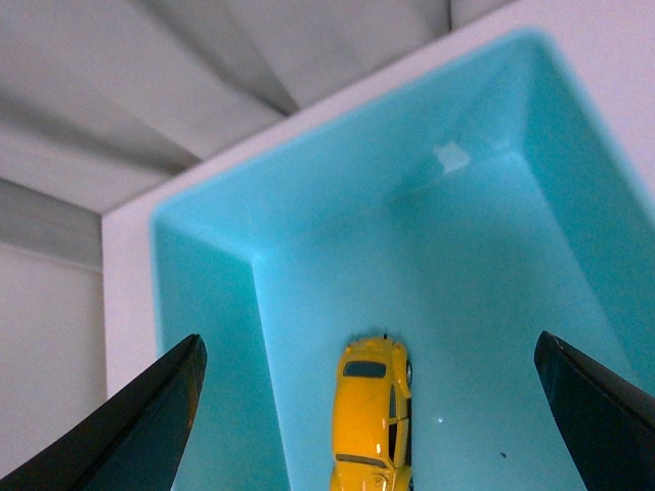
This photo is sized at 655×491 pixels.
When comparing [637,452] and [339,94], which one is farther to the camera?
[339,94]

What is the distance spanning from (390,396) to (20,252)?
326mm

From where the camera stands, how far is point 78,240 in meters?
0.400

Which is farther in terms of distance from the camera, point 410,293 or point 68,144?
point 68,144

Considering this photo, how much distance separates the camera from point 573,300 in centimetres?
24.5

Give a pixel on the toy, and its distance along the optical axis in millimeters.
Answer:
(370,413), 232 millimeters

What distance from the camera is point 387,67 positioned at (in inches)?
13.40

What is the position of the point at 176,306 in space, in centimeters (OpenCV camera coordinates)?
(-9.2, 3.4, 24.8)

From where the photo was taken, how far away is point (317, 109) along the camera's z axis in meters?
0.357

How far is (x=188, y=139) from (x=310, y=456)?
27.2 centimetres

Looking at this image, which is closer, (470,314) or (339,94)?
(470,314)

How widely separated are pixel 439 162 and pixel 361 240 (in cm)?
7.9

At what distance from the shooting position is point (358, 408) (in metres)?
0.235

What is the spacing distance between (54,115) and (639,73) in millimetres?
415

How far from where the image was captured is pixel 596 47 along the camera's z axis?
28.5 centimetres

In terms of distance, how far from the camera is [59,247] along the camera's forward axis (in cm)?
37.9

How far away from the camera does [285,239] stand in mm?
329

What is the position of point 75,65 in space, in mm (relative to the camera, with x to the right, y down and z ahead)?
(-156, -115, 250)
